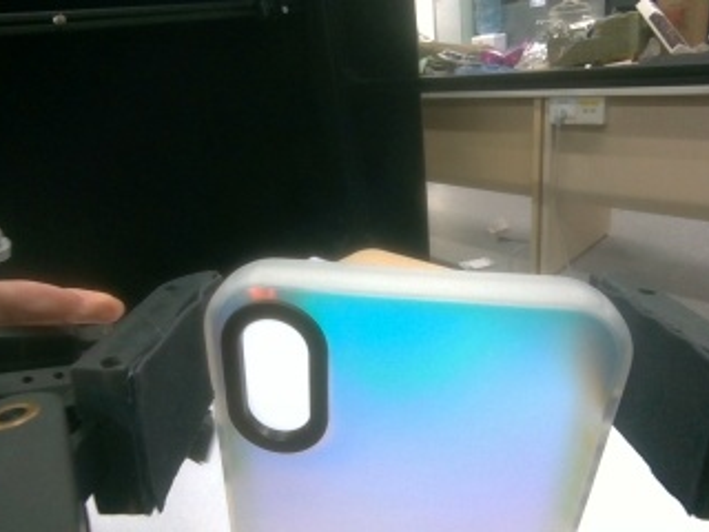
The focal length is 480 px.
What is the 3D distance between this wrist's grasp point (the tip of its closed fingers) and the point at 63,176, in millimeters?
1181

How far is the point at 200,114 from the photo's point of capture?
1.274 meters

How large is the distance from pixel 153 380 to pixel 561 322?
0.062m

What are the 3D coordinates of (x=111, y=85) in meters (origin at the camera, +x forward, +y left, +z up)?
(1.115, 0.563, 0.420)

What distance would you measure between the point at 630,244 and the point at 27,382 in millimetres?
2246

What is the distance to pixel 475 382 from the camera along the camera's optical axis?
0.248ft

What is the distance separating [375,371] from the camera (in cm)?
7.6

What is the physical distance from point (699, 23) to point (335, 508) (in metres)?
1.944

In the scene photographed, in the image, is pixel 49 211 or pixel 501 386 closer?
pixel 501 386

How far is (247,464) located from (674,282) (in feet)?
6.506

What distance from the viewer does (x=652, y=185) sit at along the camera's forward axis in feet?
4.762

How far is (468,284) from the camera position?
0.072m

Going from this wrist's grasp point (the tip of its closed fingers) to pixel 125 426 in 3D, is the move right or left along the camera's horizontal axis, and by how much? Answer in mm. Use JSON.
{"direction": "left", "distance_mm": 43}

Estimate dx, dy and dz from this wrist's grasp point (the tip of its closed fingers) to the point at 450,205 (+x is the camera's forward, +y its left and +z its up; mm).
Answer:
(2635, -542, 357)

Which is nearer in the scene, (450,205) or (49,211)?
(49,211)

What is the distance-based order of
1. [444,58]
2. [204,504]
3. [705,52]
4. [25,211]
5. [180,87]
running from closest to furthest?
[204,504] → [25,211] → [180,87] → [705,52] → [444,58]

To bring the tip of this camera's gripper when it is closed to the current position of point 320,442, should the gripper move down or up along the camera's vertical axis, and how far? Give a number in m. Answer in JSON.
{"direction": "down", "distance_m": 0.021}

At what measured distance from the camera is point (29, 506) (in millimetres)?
51

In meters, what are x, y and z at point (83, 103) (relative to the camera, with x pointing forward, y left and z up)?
(1.079, 0.610, 0.367)

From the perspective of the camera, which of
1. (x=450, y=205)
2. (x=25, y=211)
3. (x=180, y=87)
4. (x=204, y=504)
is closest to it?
(x=204, y=504)

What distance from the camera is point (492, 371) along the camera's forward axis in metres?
0.075

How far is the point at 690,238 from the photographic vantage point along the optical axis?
78.83 inches

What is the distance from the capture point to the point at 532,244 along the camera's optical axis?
179.6 centimetres

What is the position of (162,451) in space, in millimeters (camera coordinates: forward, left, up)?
(77, 31, -30)

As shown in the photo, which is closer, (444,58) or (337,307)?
(337,307)

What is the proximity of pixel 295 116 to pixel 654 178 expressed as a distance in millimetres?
1103

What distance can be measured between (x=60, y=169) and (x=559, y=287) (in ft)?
4.017
